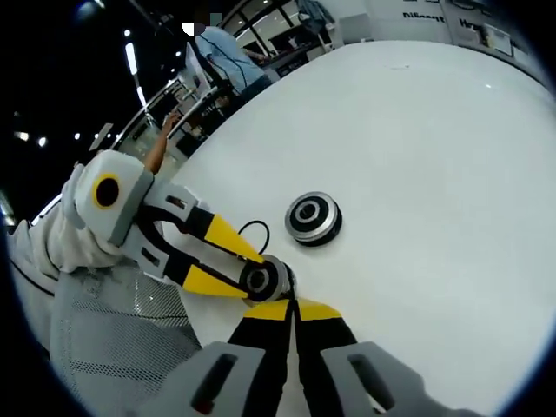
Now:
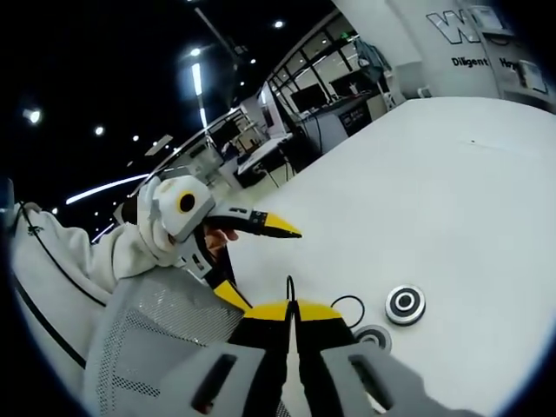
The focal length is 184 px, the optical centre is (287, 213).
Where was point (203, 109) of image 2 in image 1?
[140, 87]
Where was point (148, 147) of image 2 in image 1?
[91, 141]
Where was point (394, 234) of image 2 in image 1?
[305, 150]
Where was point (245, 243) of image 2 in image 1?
hidden
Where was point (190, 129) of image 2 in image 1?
[129, 111]
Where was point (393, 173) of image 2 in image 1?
[312, 99]
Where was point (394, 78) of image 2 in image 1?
[337, 30]
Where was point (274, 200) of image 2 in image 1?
[200, 153]
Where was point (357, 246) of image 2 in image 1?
[265, 169]
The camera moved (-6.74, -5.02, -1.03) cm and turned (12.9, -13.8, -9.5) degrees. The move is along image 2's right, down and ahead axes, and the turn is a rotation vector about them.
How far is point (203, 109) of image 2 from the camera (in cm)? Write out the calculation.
Match in image 1: (140, 87)
Lens distortion: too large to triangulate
Depth by eye ~ 375.3 cm
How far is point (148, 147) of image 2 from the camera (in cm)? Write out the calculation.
Match in image 1: (91, 141)
Lens distortion: too large to triangulate
Depth by eye ~ 350.7 cm
